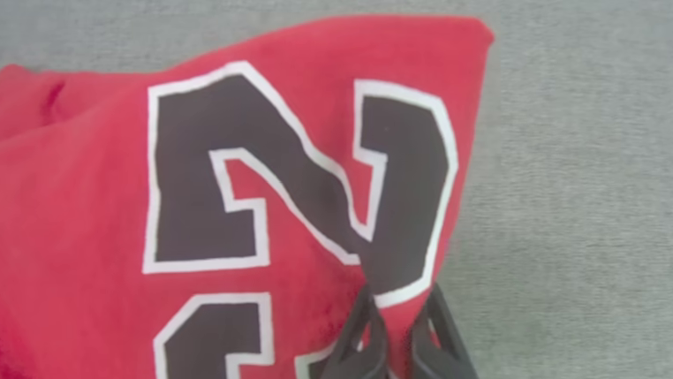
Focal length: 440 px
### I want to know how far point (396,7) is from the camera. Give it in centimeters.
24.8

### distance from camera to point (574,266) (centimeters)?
20.1

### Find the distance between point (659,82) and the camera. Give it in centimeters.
23.1

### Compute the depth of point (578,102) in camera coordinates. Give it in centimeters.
23.1

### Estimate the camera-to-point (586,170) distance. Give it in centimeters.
21.8

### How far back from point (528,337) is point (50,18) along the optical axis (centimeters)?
5.5

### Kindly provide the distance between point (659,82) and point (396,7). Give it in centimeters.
15.7

